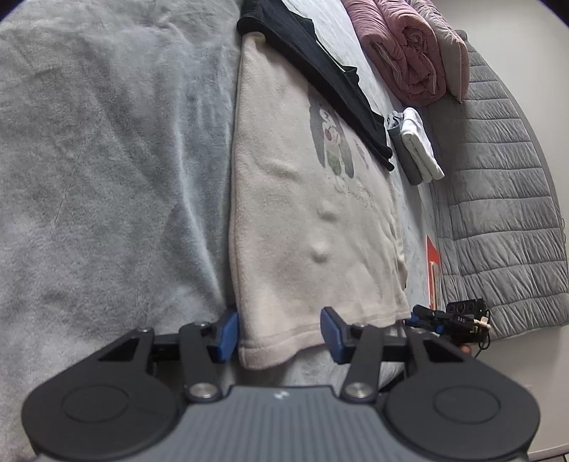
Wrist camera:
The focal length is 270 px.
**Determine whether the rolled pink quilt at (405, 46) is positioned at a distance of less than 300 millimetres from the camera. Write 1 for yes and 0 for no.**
0

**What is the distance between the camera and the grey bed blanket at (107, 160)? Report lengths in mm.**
98

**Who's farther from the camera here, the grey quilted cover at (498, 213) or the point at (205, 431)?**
grey quilted cover at (498, 213)

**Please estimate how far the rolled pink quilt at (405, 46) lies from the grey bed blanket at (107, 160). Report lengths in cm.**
113.4

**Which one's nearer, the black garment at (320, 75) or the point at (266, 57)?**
point at (266, 57)

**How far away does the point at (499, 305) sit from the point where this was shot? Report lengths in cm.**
71.1

